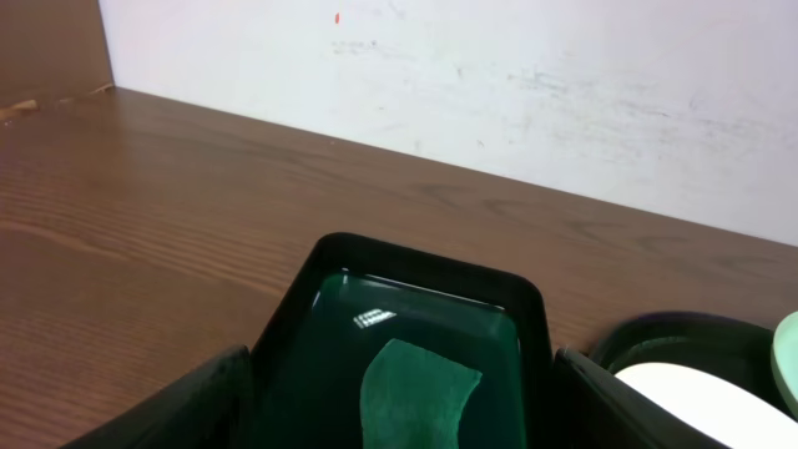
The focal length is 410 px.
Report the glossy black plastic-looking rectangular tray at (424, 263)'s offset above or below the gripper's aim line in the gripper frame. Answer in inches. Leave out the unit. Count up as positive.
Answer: -4.4
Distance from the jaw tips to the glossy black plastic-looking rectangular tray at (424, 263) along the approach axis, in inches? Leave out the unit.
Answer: 9.0
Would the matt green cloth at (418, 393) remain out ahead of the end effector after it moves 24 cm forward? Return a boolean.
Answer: false
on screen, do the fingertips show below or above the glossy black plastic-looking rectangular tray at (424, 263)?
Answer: below
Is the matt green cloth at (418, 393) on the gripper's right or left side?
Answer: right
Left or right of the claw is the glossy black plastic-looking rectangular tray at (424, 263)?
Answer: right
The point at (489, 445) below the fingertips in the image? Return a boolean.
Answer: true
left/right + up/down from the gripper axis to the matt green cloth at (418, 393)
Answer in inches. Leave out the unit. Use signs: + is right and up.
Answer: (0.4, -5.0)
